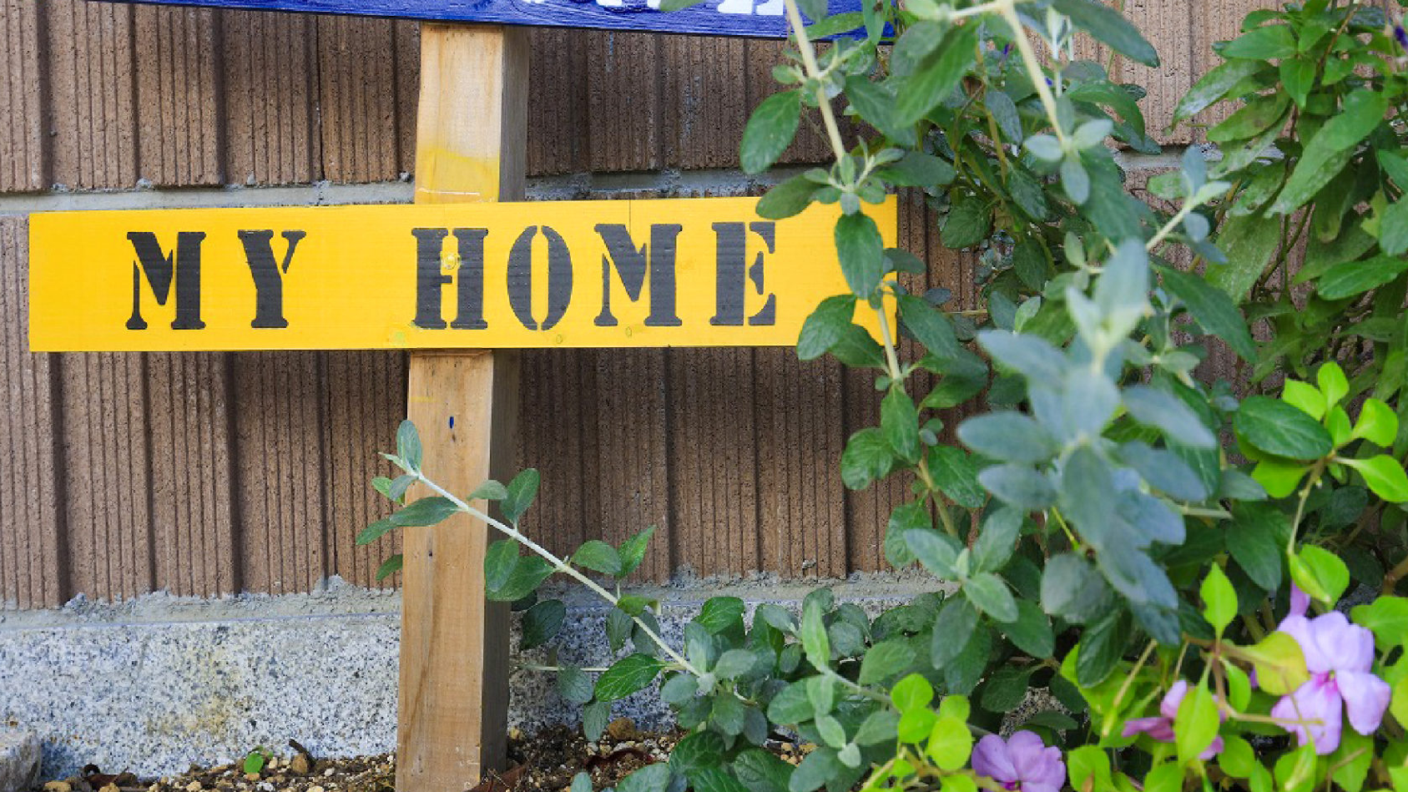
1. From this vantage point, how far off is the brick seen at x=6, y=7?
It's roughly 77.0 cm from the lens.
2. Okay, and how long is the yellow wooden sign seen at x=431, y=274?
Maybe 38.2 cm.
